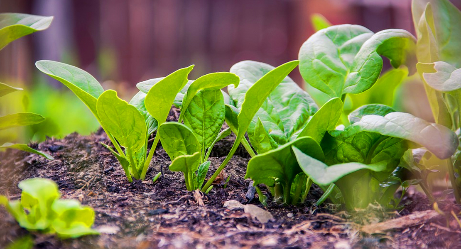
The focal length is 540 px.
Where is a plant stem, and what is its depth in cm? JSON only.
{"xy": [222, 164], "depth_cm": 37.1}
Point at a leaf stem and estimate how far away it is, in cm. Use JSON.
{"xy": [150, 157], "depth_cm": 37.8}
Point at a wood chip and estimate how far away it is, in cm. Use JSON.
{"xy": [402, 222], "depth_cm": 34.0}
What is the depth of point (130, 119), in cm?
35.2
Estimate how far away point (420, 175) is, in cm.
40.1
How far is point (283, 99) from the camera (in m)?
0.408
